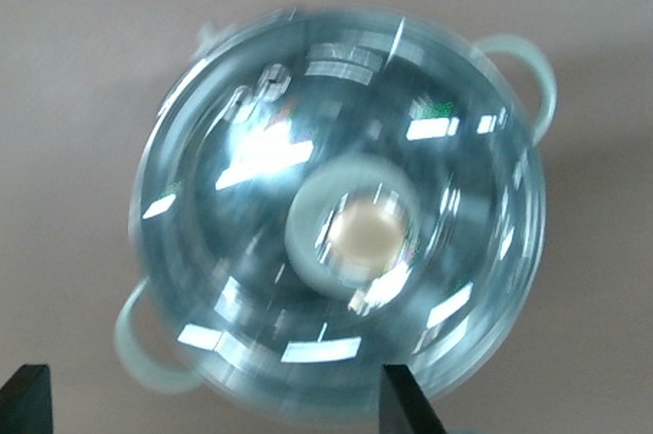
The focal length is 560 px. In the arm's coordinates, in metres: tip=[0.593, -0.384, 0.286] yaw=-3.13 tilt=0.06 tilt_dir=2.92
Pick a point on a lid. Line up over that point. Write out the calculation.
Lid: pixel (338, 216)
Spot straight below the gripper: (219, 228)
Offset right in the image ≈ 0.083 m
Offset up in the image ≈ 0.003 m
Image right, in the arm's axes = (cos(yaw), sin(yaw)) = (cos(-3.13), sin(-3.13)) = (-1.000, -0.012)
Image up, in the arm's axes = (-sin(yaw), cos(yaw)) = (0.012, -1.000)
Move = offset right × image right + offset up × image up = 0.083 × (-1.000, -0.012) + 0.003 × (0.012, -1.000) = (-0.083, -0.004) m
New position = tip + move = (0.593, -0.384) + (-0.083, -0.004) = (0.510, -0.388) m
Distance to move = √((-0.083)² + (-0.004)²) = 0.083 m
Lined up to begin with (within 0.02 m)? 0.083 ≥ 0.02, so no
